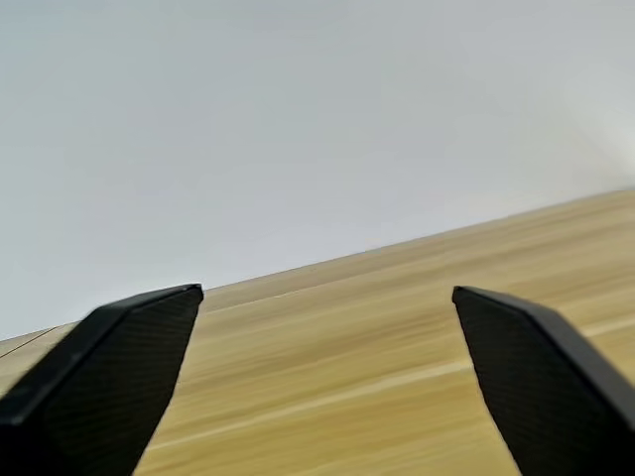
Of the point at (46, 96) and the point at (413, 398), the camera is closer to the point at (413, 398).
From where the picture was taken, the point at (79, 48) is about 450 mm away.
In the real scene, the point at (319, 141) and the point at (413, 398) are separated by 403 mm, point to point.
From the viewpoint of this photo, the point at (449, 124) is 496 mm away.
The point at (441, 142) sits 503 mm from the camera.
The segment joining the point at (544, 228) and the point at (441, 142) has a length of 223 mm.
